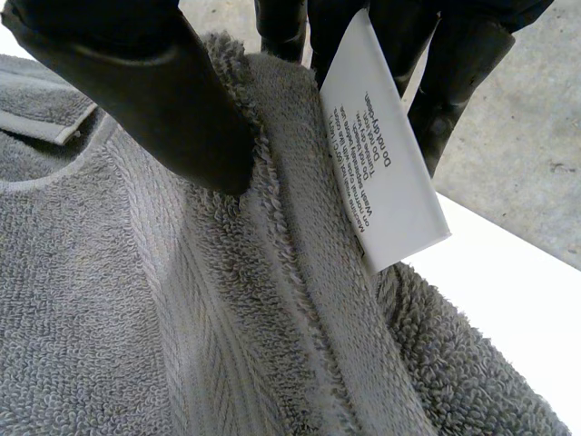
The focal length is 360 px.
Q: By how much does the camera's distance to the spot at pixel column 231, row 29 exceed its distance to the spot at pixel column 540, row 203? Use m.
A: It's 0.168 metres deeper.
Q: Determine whether the spot at pixel column 556, row 313 or the spot at pixel column 453, row 208 is closer to the camera.
A: Looks like the spot at pixel column 556, row 313.
Q: How far does the camera sit from the spot at pixel column 486, row 97? Use m.
A: About 0.487 metres from the camera.
Q: Please compute the straight-line distance between the spot at pixel column 453, row 208 and the spot at pixel column 557, row 168. Use m.
A: About 0.136 metres, straight-line.
Q: At what distance from the camera does the spot at pixel column 466, row 263 appear? Use m.
A: The depth is 0.419 metres.
Q: What is the distance between the camera and the spot at pixel column 557, row 168? Use m.
A: Looks like 0.467 metres.
Q: For the log: distance between the spot at pixel column 231, row 29 and the spot at pixel column 486, row 97? Use m.
A: About 0.450 metres apart.
